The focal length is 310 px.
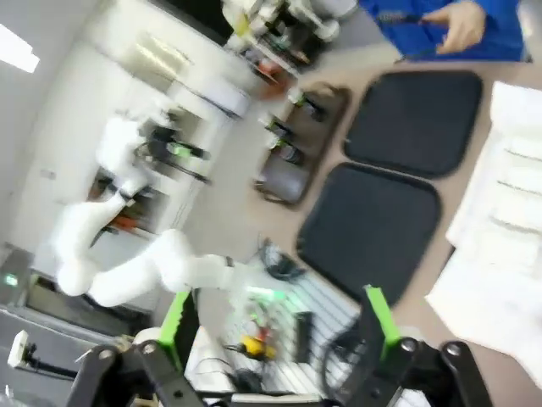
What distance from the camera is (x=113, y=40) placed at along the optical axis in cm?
251.7

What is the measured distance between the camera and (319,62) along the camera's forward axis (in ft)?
8.747

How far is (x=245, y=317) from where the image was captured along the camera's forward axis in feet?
3.125

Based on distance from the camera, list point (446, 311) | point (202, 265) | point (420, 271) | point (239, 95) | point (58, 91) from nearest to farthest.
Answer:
point (446, 311)
point (420, 271)
point (202, 265)
point (58, 91)
point (239, 95)

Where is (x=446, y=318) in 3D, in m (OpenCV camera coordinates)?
(0.246, 0.152, 0.363)

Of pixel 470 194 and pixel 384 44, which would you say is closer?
pixel 470 194

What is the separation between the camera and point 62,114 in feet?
8.274

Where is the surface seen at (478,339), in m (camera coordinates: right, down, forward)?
(0.271, 0.170, 0.311)

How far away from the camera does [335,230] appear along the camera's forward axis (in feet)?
2.260

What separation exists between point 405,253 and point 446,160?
7.59 inches

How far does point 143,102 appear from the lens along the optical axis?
114.76 inches

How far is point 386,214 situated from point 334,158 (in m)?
0.252

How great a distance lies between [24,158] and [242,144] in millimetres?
2318

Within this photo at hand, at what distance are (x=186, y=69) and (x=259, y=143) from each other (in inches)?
47.86

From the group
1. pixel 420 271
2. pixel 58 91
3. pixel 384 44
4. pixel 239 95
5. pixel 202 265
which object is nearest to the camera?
pixel 420 271

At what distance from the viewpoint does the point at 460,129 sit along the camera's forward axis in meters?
0.504

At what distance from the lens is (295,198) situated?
33.35 inches

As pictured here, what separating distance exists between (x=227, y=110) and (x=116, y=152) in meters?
2.727

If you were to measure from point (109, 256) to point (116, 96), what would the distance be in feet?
6.054

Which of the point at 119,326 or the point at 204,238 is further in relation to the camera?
the point at 119,326

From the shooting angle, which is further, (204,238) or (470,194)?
(204,238)

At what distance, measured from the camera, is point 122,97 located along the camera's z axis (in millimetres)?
2781

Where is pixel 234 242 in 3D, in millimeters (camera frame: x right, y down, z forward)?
(-312, 270, 2530)
